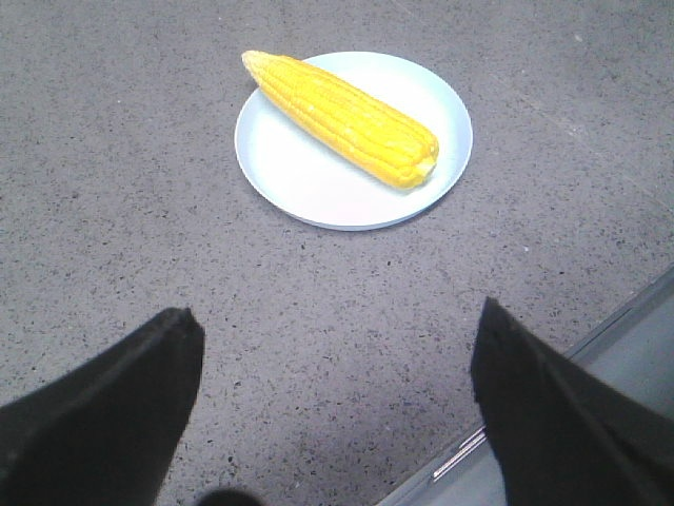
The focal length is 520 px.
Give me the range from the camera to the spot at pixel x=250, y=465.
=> It's roughly 288 millimetres from the lens.
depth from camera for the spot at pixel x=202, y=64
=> Estimated at 480 millimetres.
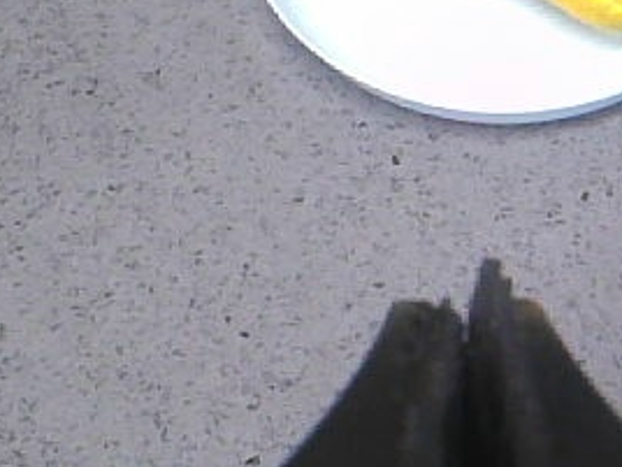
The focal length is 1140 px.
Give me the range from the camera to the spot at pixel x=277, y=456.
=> It's roughly 324 millimetres from the lens.
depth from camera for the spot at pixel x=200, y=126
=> Estimated at 381 millimetres.
